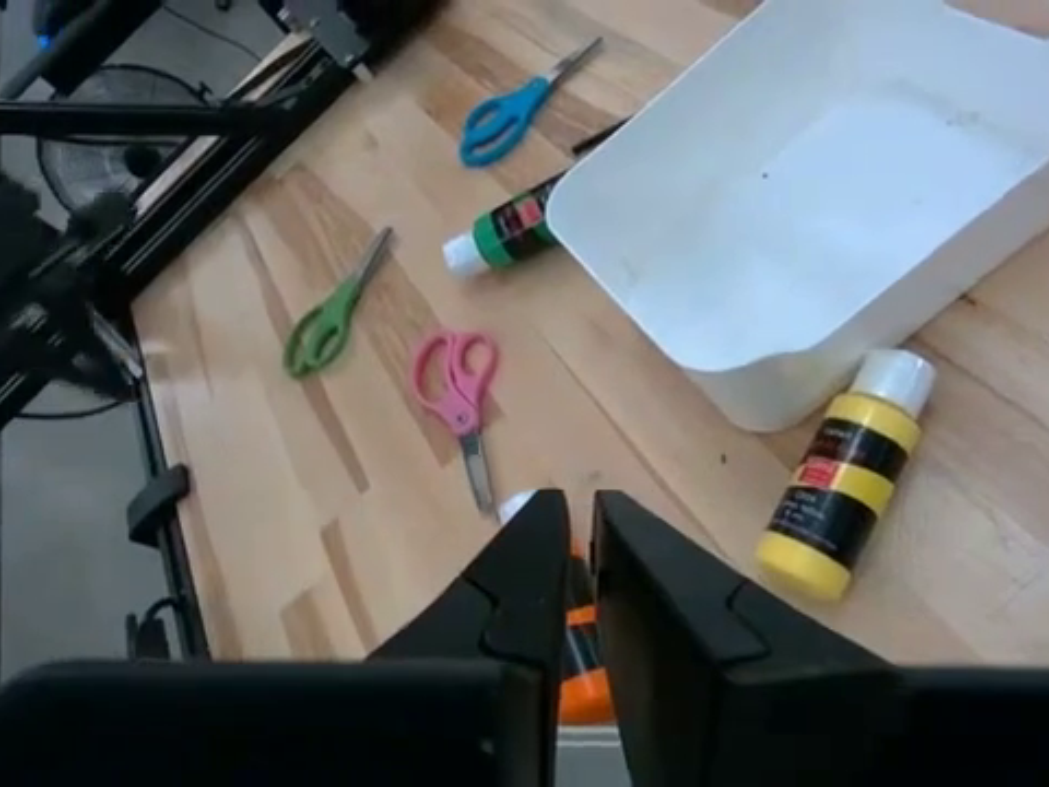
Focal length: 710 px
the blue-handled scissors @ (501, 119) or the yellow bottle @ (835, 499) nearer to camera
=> the yellow bottle
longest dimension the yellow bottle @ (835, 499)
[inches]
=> ~4 in
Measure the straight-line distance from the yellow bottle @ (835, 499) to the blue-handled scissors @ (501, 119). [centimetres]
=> ~36 cm
